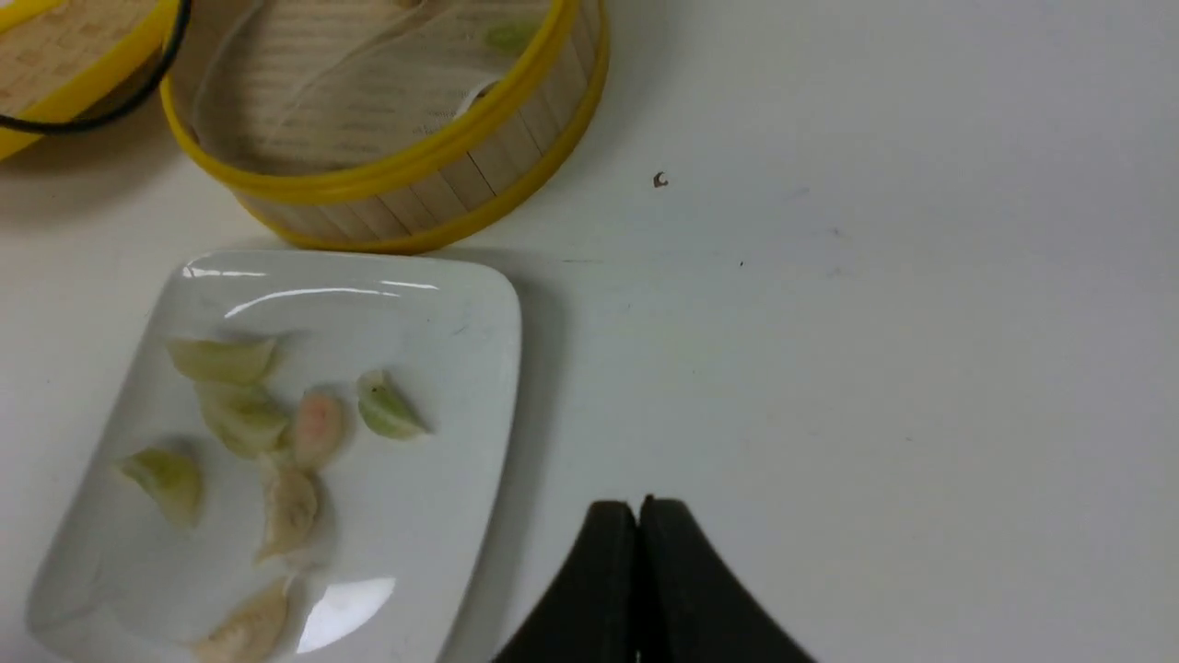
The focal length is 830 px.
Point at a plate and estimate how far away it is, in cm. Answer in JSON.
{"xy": [411, 316], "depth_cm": 45.9}
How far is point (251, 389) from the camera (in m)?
0.460
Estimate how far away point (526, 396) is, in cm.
42.7
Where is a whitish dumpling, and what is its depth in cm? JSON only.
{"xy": [166, 472], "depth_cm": 44.3}
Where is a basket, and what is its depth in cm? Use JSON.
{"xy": [354, 182], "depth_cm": 42.7}
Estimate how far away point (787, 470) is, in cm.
37.8
